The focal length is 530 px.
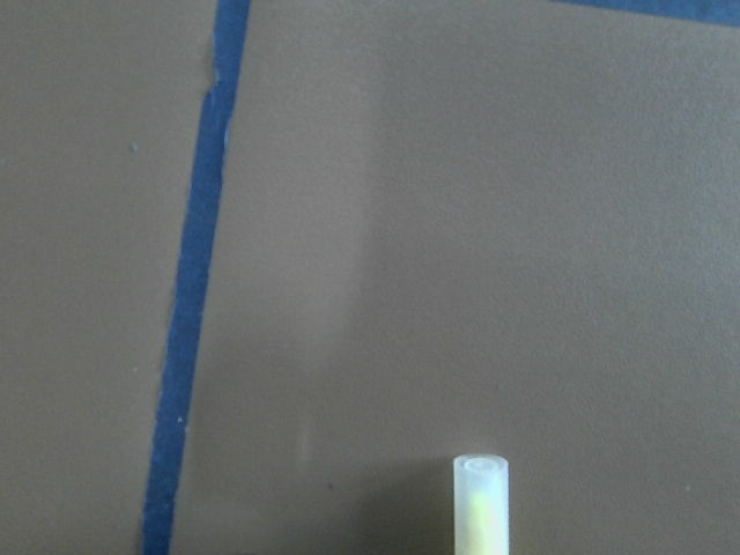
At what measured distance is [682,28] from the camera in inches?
6.20

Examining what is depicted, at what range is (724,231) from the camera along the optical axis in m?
0.158

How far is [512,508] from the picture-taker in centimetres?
16.2

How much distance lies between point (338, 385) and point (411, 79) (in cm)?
9.5

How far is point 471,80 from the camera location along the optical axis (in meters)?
0.160

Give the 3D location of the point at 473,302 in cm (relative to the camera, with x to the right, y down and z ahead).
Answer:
(3.1, 0.8, 16.1)

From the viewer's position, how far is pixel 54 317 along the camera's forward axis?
6.57 inches

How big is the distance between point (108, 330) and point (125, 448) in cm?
3.7

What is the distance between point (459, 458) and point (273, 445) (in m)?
0.057

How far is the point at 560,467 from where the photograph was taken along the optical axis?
0.528 ft

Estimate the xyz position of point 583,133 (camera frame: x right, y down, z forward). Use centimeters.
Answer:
(6.3, -4.2, 15.9)

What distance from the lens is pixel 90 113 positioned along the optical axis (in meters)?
0.165

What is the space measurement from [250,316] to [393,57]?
0.295 feet

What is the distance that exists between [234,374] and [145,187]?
64mm

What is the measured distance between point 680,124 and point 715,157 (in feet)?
0.047

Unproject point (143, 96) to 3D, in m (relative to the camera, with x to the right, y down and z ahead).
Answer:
(-0.070, -0.055, 0.165)

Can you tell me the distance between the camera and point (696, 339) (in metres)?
0.159

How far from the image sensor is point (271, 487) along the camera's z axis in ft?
0.540
